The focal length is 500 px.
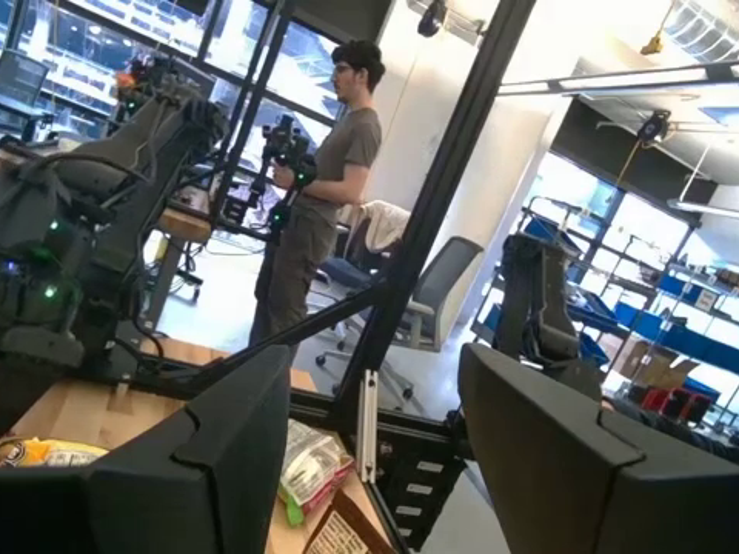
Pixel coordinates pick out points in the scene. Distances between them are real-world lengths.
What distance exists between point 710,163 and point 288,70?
395.1 cm

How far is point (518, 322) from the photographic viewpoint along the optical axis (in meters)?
0.752

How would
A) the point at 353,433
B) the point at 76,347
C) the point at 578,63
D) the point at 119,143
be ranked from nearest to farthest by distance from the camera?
the point at 76,347 → the point at 119,143 → the point at 353,433 → the point at 578,63

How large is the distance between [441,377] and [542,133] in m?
2.352

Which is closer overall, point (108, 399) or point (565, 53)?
point (108, 399)

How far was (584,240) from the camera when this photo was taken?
491.3cm

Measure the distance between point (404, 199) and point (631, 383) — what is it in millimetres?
2721

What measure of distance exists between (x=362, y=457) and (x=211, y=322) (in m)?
2.556

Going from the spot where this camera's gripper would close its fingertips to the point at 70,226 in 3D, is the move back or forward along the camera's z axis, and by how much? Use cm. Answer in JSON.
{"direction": "forward", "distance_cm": 31.0}

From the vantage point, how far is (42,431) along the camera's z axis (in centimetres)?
47.9

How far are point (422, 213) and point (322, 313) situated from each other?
195mm

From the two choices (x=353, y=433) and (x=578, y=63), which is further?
(x=578, y=63)

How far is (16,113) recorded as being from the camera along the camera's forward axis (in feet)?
11.328

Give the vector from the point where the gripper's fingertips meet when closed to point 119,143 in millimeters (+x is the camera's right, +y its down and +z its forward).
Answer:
(-270, -162, 405)

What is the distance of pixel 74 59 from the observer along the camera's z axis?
361.6cm

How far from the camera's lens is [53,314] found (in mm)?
406

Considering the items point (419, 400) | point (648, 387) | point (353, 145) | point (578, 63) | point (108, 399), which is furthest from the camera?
point (648, 387)

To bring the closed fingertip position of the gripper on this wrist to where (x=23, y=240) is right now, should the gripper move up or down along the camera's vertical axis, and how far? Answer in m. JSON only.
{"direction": "up", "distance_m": 0.049}

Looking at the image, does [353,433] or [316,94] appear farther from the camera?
[316,94]

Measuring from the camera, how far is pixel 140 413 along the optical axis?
0.579m

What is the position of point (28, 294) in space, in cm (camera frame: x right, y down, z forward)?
(-28.3, 1.5, 39.4)

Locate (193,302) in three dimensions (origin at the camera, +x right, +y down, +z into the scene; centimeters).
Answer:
(-117.0, 16.8, 323.3)

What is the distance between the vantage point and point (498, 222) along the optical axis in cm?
449.4

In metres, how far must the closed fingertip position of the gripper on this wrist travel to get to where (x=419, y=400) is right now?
3.053

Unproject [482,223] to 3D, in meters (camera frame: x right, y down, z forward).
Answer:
(0.987, -0.468, 4.475)

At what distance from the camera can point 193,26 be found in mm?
3842

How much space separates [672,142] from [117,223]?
17.713 feet
